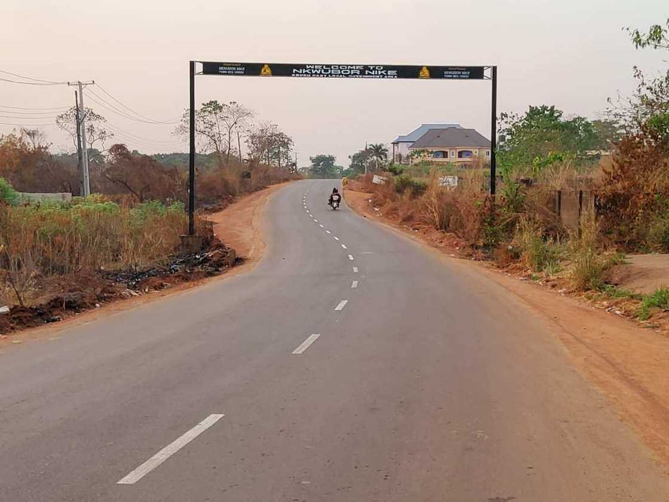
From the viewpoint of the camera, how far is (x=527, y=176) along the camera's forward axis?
111 ft

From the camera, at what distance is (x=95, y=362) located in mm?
9750

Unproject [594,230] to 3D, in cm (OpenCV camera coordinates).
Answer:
(793, -63, 2116)

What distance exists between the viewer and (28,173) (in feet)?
197

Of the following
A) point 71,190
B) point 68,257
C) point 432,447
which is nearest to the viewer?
point 432,447

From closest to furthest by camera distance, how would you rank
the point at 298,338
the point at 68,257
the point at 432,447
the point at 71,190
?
the point at 432,447, the point at 298,338, the point at 68,257, the point at 71,190

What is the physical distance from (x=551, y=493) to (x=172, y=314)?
438 inches

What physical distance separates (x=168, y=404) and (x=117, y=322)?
715 centimetres

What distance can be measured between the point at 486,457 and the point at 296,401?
2429mm

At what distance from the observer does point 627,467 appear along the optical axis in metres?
5.50

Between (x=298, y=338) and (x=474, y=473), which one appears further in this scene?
(x=298, y=338)

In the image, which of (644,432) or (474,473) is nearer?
(474,473)

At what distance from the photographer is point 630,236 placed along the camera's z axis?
77.8 ft

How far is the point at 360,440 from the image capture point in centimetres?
612

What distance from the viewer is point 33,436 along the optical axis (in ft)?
20.6

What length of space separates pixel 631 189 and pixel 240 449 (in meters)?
16.5

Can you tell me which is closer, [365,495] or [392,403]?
[365,495]

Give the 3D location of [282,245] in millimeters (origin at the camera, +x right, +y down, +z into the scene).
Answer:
(-2526, -277, 33938)

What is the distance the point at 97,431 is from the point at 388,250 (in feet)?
82.7

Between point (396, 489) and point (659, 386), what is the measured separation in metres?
4.83

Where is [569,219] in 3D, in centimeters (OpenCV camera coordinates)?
(957, -128, 2827)

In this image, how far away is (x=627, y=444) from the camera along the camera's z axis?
6117 millimetres

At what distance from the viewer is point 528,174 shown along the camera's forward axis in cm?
3409
